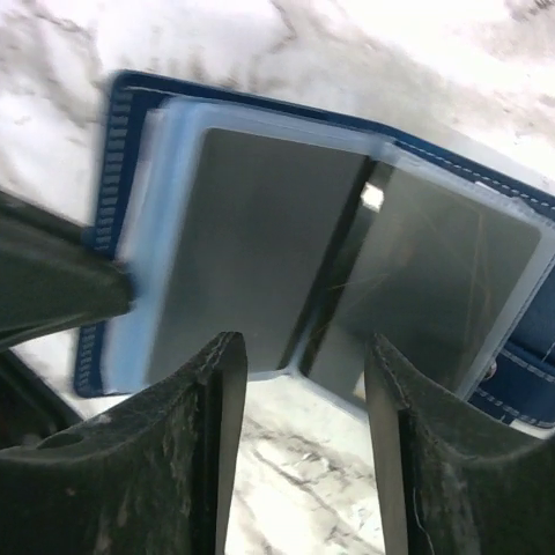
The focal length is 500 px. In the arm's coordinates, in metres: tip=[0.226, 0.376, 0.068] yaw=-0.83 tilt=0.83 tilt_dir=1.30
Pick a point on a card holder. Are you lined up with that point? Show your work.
Card holder: pixel (531, 390)
Where the gripper would land if lowered straight down: (345, 321)
Error right in the picture ≈ 0.059 m
Error up in the picture ≈ -0.016 m
Picture right, in the arm's axes = (cos(yaw), sin(yaw)) = (cos(-0.83), sin(-0.83)) = (0.675, -0.738)
Picture up, in the arm's axes = (-sin(yaw), cos(yaw)) = (0.738, 0.675)
Move = error right · picture right + error up · picture up = 0.059 · (0.675, -0.738) + (-0.016) · (0.738, 0.675) = (0.028, -0.054) m
New position = tip + move = (0.226, 0.376) + (0.028, -0.054) = (0.254, 0.322) m
Distance to move = √(0.028² + (-0.054)²) = 0.061 m
Lined up (within 0.02 m)? 0.061 ≥ 0.02, so no
